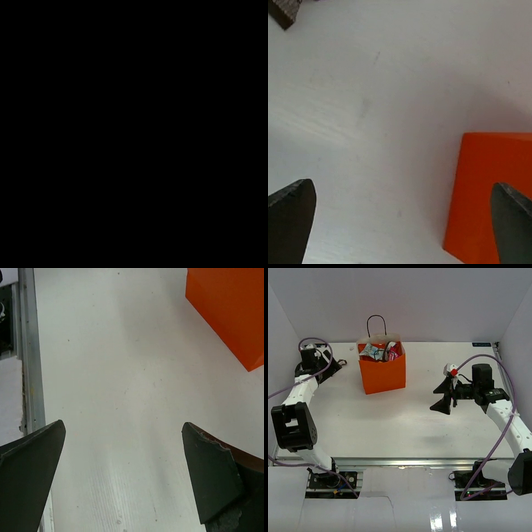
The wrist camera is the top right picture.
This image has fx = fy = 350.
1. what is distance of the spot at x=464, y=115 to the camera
The camera sees the spot at x=464, y=115 at a depth of 12.6 inches.
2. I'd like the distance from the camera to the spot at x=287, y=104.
The spot at x=287, y=104 appears at a camera distance of 10.2 inches.
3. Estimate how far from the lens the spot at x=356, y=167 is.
As far as I can tell, the spot at x=356, y=167 is 11.1 inches from the camera.
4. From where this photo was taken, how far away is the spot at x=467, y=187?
In this image, the depth of the spot at x=467, y=187 is roughly 11.9 inches.
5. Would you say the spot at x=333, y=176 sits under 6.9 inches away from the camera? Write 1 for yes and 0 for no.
0
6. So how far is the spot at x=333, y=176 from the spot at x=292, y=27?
The straight-line distance between the spot at x=333, y=176 and the spot at x=292, y=27 is 4.5 inches.
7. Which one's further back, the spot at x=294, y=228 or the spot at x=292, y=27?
Between the spot at x=294, y=228 and the spot at x=292, y=27, the one lying at greater depth is the spot at x=292, y=27.
